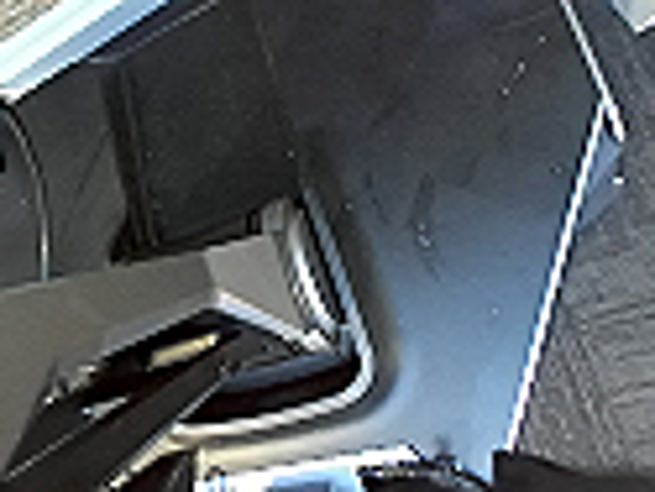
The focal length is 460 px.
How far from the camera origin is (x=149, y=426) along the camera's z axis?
0.563ft

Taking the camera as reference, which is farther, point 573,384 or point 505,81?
point 573,384

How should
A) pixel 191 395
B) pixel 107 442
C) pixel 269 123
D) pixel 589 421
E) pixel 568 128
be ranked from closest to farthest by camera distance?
1. pixel 107 442
2. pixel 191 395
3. pixel 568 128
4. pixel 269 123
5. pixel 589 421

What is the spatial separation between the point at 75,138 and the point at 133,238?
13.8 cm

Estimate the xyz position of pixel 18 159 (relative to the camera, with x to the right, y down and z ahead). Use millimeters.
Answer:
(-362, -102, 495)

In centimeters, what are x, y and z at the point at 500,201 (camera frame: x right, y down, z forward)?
(13.5, -3.5, 38.0)

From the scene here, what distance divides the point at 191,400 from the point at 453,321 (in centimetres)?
24.3

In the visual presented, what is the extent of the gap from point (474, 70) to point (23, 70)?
713 mm

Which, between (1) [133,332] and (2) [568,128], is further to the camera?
(2) [568,128]

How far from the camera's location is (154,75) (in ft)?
1.661

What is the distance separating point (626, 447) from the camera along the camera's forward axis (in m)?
0.637

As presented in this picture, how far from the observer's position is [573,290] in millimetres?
633

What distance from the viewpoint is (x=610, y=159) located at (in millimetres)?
378

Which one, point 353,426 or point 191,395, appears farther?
point 353,426

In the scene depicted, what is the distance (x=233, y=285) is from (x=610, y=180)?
33.6 centimetres

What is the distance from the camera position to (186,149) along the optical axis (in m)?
0.479

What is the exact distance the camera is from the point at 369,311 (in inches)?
15.66

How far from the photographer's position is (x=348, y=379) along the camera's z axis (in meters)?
0.401

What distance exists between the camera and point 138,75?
1.685 ft

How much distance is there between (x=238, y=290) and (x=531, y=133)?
263 mm

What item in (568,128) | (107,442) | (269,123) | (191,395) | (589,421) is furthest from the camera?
(589,421)

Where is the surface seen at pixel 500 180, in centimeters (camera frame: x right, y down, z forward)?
(13.5, -5.2, 38.1)

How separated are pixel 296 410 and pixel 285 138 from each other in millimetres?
256
